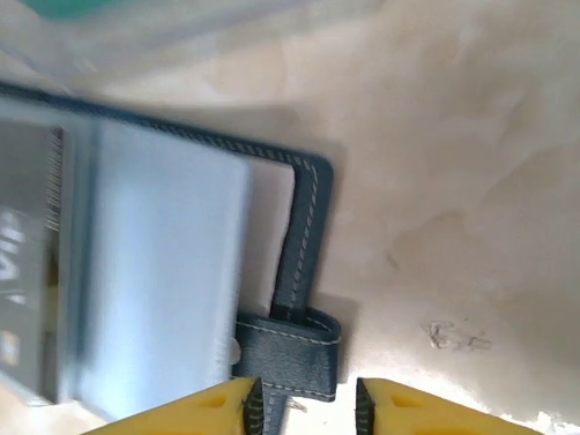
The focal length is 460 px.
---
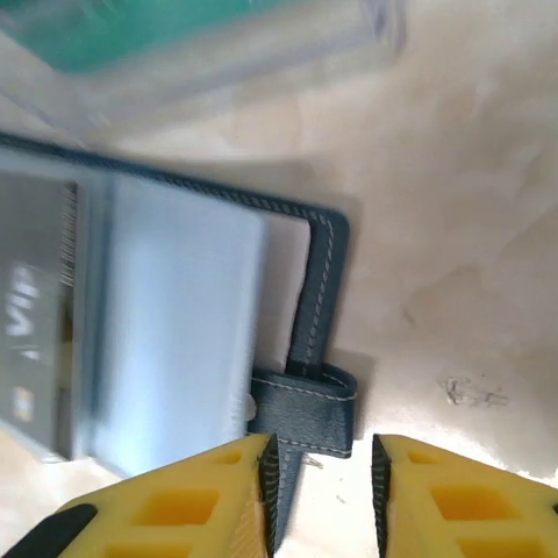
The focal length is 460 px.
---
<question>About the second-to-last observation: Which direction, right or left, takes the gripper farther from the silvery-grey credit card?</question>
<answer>Right</answer>
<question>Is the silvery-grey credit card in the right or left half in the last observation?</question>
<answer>Left</answer>
